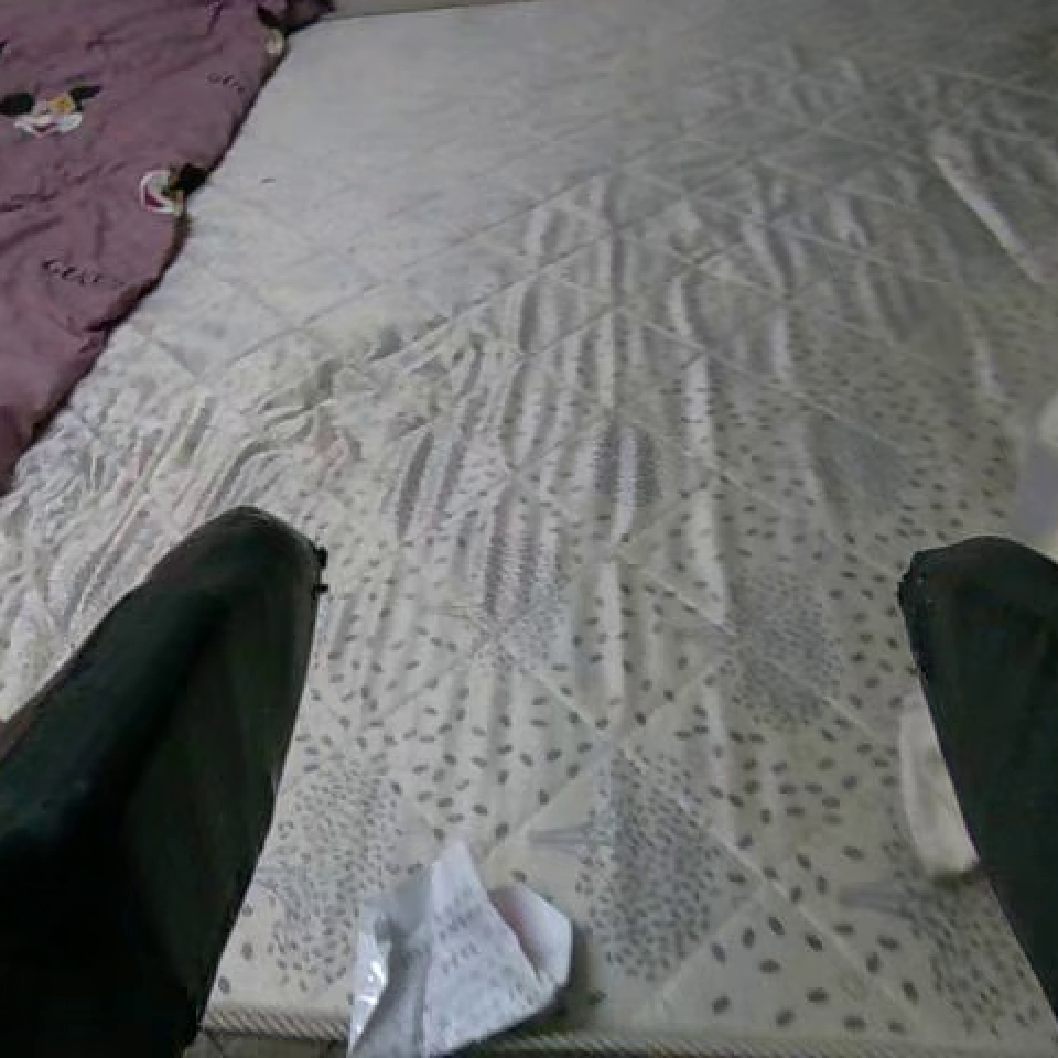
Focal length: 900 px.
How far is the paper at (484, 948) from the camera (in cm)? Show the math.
Real size ≈ 9.3 cm
Endpoints: (355, 948), (571, 948)
Size in pixels = 571 - 355 = 216 px
Distance from the camera = focal length × real size / size in pixels = 900 × 9.3 / 216 = 38.8 cm
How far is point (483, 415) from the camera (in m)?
0.664
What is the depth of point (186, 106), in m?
1.074
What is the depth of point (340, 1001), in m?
0.404
